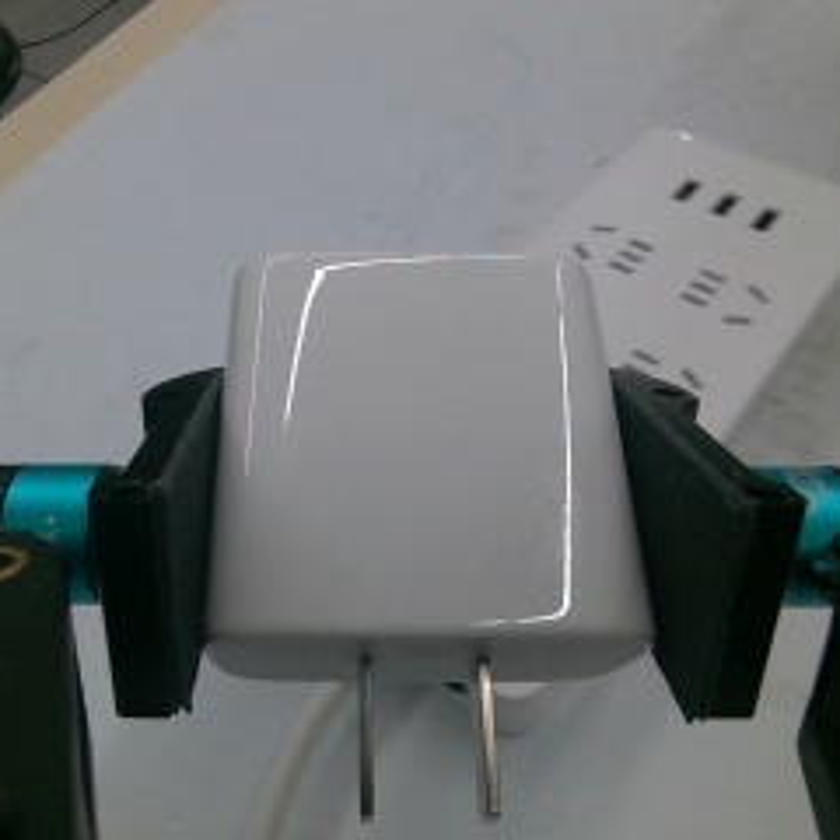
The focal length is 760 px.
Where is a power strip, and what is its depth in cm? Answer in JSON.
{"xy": [715, 239], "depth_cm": 25.1}
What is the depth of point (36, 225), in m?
0.350
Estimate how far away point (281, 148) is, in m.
0.363
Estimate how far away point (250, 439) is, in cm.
7.9
